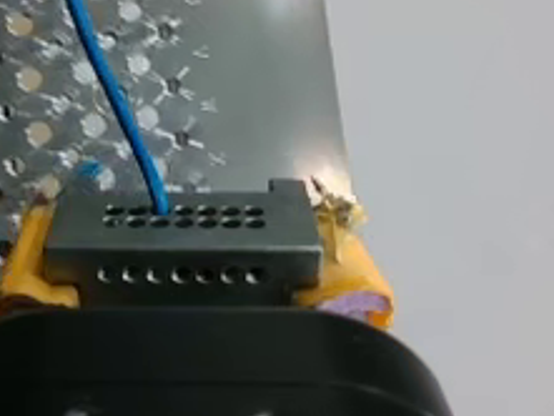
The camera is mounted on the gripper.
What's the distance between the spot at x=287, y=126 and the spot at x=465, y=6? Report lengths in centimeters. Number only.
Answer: 8.4
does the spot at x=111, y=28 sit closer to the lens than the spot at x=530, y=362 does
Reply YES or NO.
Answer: YES
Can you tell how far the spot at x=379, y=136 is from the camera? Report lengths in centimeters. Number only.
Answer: 29.4
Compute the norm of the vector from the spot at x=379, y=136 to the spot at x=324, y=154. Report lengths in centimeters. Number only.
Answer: 2.4
